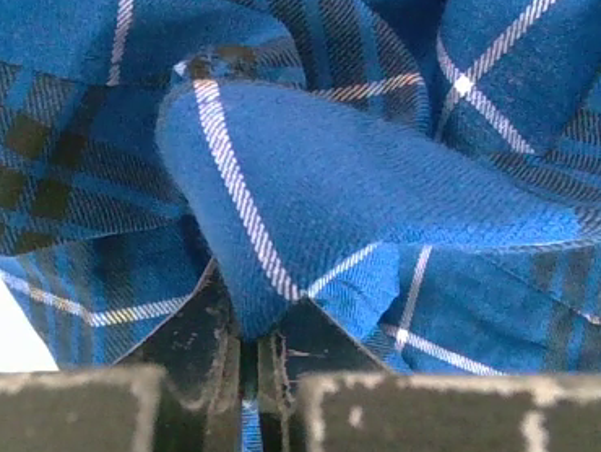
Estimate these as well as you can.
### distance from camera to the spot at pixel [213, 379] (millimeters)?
around 75 mm

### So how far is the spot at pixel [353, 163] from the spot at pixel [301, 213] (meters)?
around 0.016 m

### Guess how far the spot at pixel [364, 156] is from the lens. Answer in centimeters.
around 12.6 cm

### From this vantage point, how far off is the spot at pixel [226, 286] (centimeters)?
around 11.2 cm

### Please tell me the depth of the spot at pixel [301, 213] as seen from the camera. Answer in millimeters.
around 115 mm

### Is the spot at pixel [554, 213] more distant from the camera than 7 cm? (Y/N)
Y

